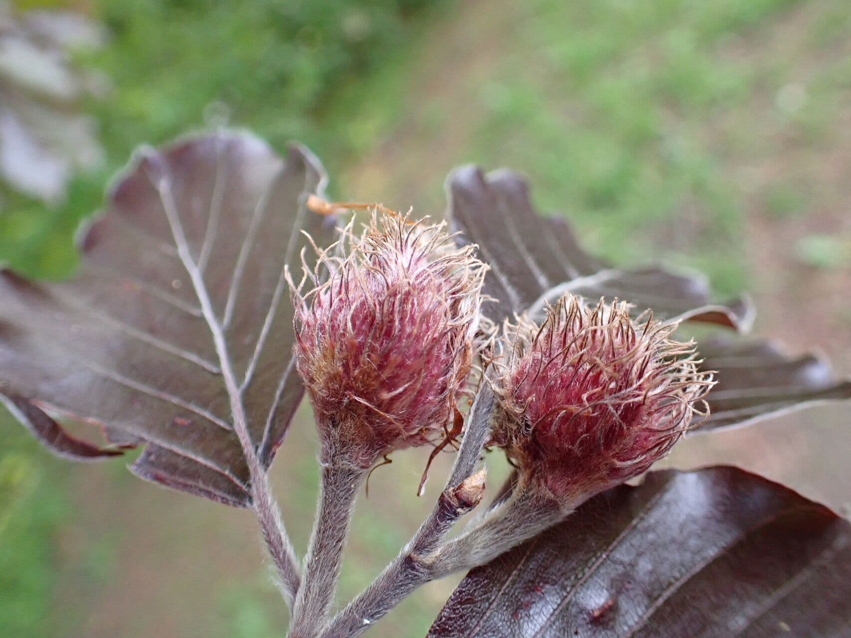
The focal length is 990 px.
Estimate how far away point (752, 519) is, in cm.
8.5
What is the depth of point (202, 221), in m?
0.12
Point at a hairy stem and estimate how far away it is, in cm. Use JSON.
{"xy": [497, 533], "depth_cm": 8.1}
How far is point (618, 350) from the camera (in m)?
0.08
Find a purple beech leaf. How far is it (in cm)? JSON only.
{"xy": [562, 257], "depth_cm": 11.7}
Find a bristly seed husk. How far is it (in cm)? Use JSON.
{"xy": [388, 335], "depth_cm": 7.7}
